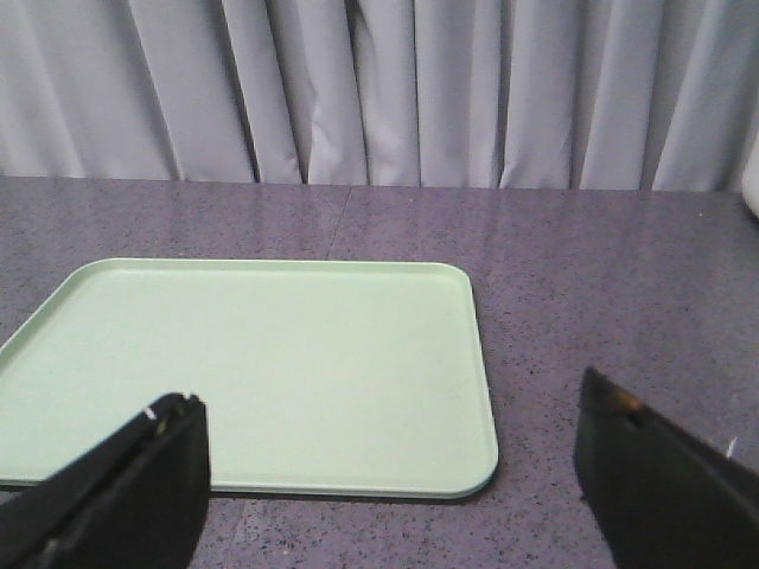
[request] Report the distance the light-green tray @ (x=336, y=372) lies ahead of the fingertips along the gripper's heading. Reply in plain English.
[reply] The approach-axis offset between the TCP and the light-green tray @ (x=336, y=372) is 292 millimetres.
[request] Left or right: where is the light-green tray @ (x=336, y=372) relative to the jaws? Reply in plain English.
[reply] The light-green tray @ (x=336, y=372) lies to the gripper's left.
